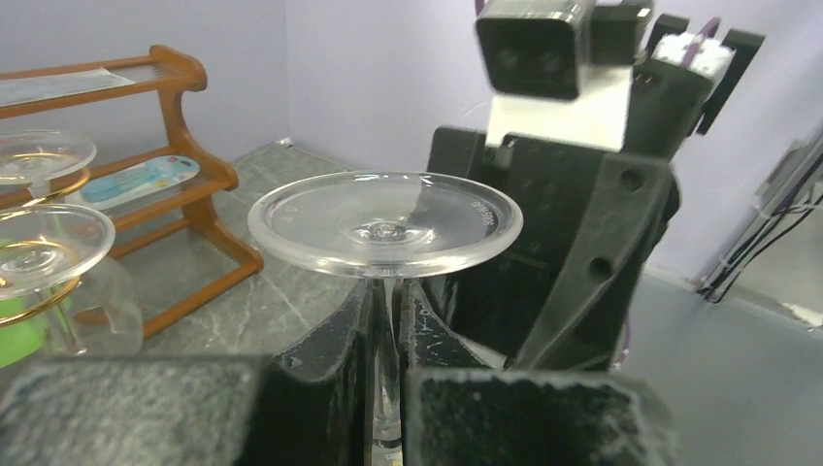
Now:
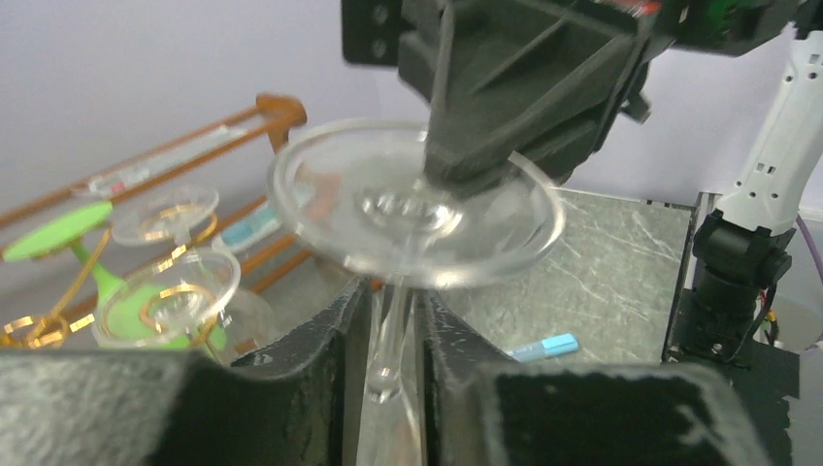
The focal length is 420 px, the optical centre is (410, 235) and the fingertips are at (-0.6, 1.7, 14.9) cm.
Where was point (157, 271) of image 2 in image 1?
[5, 219]
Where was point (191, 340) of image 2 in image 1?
[41, 300]
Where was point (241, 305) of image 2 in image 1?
[98, 269]
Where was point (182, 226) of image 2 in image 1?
[45, 175]
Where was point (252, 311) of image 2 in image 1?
[108, 278]
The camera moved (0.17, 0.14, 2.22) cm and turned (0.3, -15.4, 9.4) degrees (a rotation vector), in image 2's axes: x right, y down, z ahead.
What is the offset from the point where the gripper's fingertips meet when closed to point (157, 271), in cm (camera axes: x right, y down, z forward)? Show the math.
Match in image 1: (5, 219)
Lens distortion: small
Without the rotation = (5, 219) rotated by (-0.3, 15.4, -9.4) degrees = (183, 270)
Shift in x = 183 − 157 = 26 px
Pixels from centre = 183 − 410 = -227 px
Depth = (focal length × move right − pixels from centre × move ahead) / shift = (420 × 0.17 − (-227) × 2.22) / 26 = (71.4 − (-503.94)) / 26 = 575.34 / 26 = 22.1 cm
Right of the camera = (x − centre x) × depth / focal length = (157 − 410) × 22.1 / 420 = -13.3 cm
Down from the camera = (y − centre y) × depth / focal length = (271 − 235) × 22.1 / 420 = 1.9 cm
Offset = (right, down, depth) − fingertips = (-13.3, 1.9, 22.1) − (-0.6, 1.7, 14.9) = (-12.7, 0.2, 7.2) cm
Between the fingers? no
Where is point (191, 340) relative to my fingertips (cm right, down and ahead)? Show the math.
Match in image 1: (41, 300)
Lens distortion: small
Without the rotation = (41, 300) rotated by (-0.3, 15.4, -9.4) degrees = (218, 333)
Shift in x = 218 − 191 = 27 px
Pixels from centre = 218 − 410 = -192 px
Depth = (focal length × move right − pixels from centre × move ahead) / shift = (420 × 0.17 − (-192) × 2.22) / 27 = (71.4 − (-426.24)) / 27 = 497.64 / 27 = 18.4 cm
Right of the camera = (x − centre x) × depth / focal length = (191 − 410) × 18.4 / 420 = -9.6 cm
Down from the camera = (y − centre y) × depth / focal length = (340 − 235) × 18.4 / 420 = 4.6 cm
Offset = (right, down, depth) − fingertips = (-9.6, 4.6, 18.4) − (-0.6, 1.7, 14.9) = (-9.0, 2.9, 3.5) cm
Between the fingers? no
